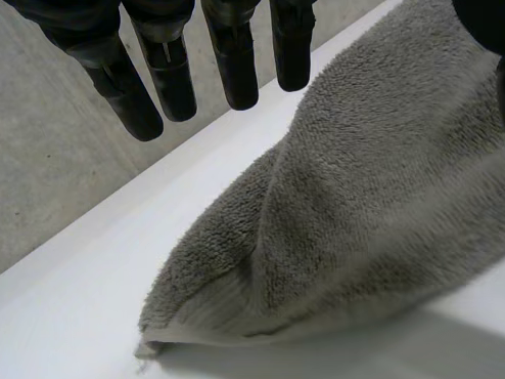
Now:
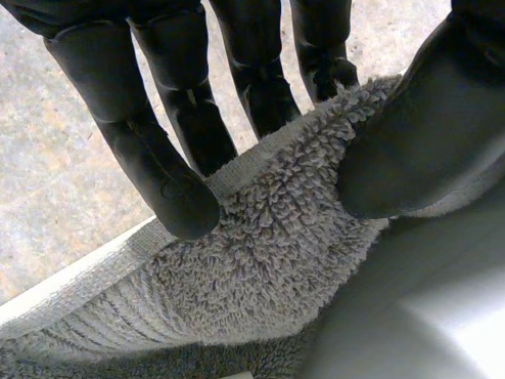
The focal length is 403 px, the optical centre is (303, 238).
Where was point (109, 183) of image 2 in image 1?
out of view
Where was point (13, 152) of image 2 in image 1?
out of view
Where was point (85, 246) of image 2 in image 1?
out of view
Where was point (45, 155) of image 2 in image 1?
out of view
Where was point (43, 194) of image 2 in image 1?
out of view
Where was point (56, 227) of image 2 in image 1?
out of view
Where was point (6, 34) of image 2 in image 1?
out of view
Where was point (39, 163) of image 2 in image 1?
out of view
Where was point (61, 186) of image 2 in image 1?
out of view
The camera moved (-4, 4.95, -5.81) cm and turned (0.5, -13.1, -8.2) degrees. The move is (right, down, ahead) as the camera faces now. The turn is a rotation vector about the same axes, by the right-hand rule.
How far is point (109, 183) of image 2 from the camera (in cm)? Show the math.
In image 1: out of view, so can't triangulate
Depth ≈ 62.3 cm
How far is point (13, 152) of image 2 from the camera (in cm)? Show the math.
In image 1: out of view, so can't triangulate
Depth ≈ 56.7 cm
